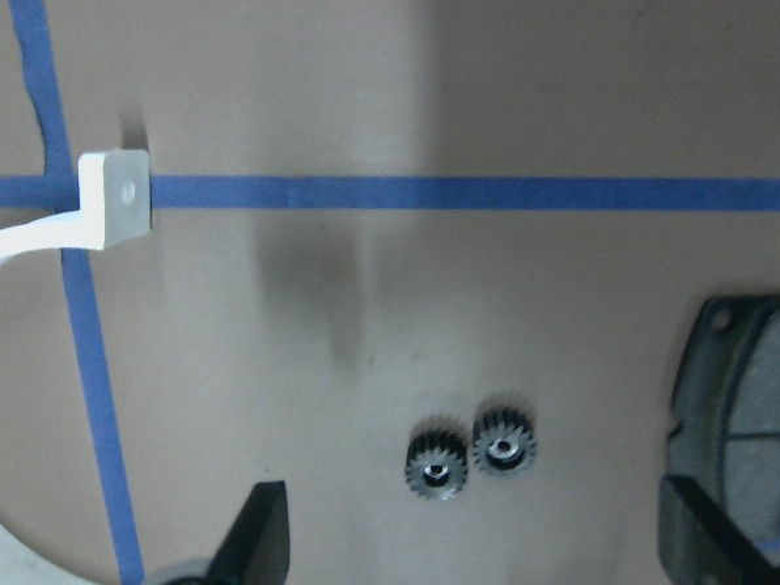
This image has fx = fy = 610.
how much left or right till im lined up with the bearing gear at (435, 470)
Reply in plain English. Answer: 0.008 meters left.
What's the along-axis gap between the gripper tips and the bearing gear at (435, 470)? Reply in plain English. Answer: About 0.051 meters.
